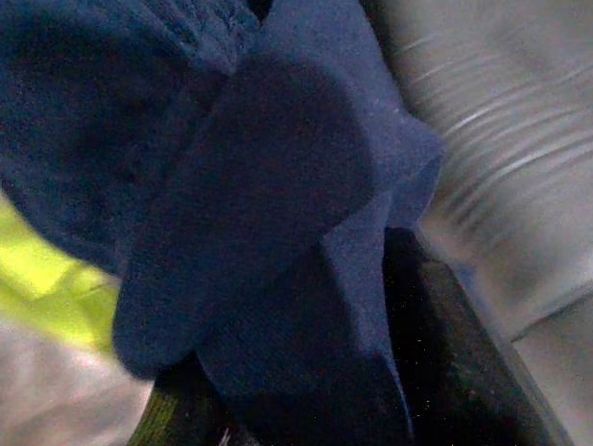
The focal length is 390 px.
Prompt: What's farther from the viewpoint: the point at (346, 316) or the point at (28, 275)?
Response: the point at (28, 275)

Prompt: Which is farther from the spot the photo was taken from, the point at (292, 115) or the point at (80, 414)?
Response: the point at (80, 414)

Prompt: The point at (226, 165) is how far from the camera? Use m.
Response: 0.060 meters

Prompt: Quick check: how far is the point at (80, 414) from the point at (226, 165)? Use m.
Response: 0.925 meters

